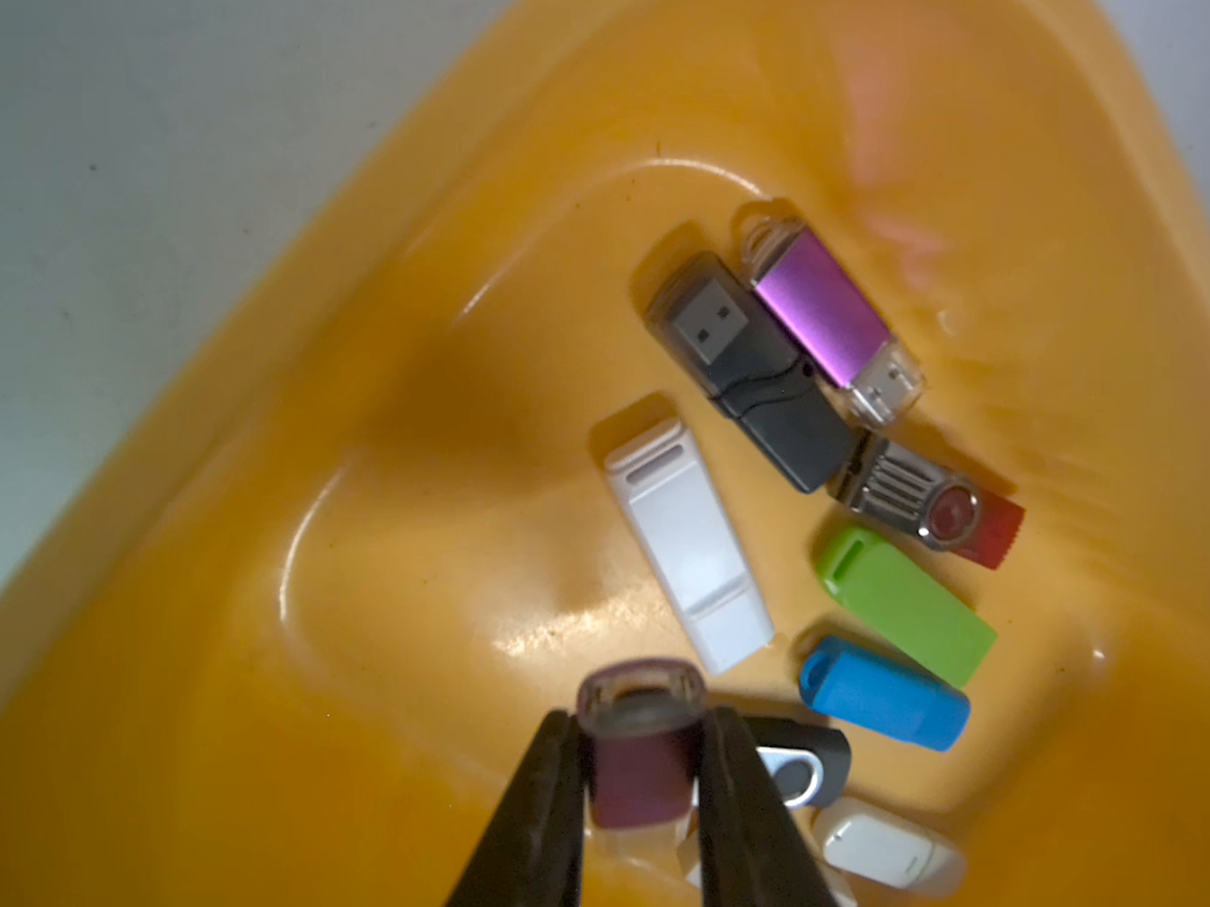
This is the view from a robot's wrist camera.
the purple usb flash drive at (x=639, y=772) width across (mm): 15
